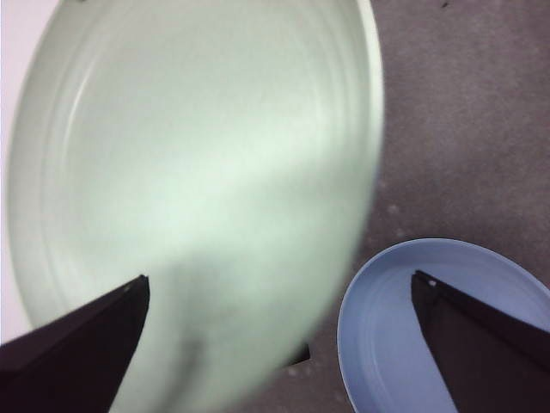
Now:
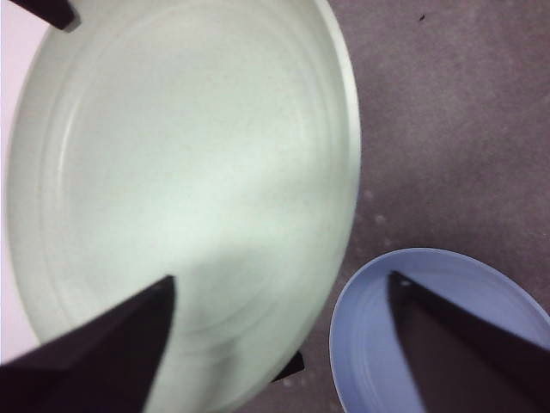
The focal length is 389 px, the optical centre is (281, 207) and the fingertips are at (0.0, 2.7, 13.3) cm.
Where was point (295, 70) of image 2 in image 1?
[315, 43]
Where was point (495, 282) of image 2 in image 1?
[511, 275]
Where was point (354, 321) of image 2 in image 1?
[363, 312]
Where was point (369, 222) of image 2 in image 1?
[382, 212]
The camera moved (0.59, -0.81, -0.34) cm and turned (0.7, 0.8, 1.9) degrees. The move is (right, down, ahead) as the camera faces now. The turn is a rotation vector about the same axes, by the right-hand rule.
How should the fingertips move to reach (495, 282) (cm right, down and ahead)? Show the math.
Same point in image 1: (511, 275)
Lens distortion: small
Corrected for the turn = (511, 275) rotated by (-0.7, -0.8, -1.9) degrees = (506, 272)
Shift in x = 506 - 495 = 11 px
Pixels from centre = 506 - 281 = 225 px
Depth = (focal length * move right - pixels from centre * move ahead) / shift = (389 * 0.59 - 225 * (-0.34)) / 11 = (229.51 - (-76.5)) / 11 = 306.01 / 11 = 27.8 cm
Right of the camera ≈ 15.1 cm
Down from the camera ≈ 5.4 cm
From the fingertips = (right, down, depth) - fingertips = (15.1, 5.4, 27.8) - (0.0, 2.7, 13.3) = (15.1, 2.7, 14.5) cm
Is that point where the fingertips would close? no
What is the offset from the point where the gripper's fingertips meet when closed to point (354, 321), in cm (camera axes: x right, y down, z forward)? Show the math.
Same point in image 1: (363, 312)
Lens distortion: small
Corrected for the turn = (363, 312) rotated by (-0.7, -0.8, -1.9) degrees = (361, 314)
Shift in x = 361 - 354 = 7 px, too small to triangulate
Estimated depth ≈ 36.9 cm
Right of the camera = (x - centre x) * depth / focal length = (354 - 281) * 36.9 / 389 = 6.9 cm
Down from the camera = (y - centre y) * depth / focal length = (321 - 207) * 36.9 / 389 = 10.8 cm
From the fingertips = (right, down, depth) - fingertips = (6.9, 10.8, 36.9) - (0.0, 2.7, 13.3) = (6.9, 8.1, 23.6) cm
Is that point where the fingertips would close? no
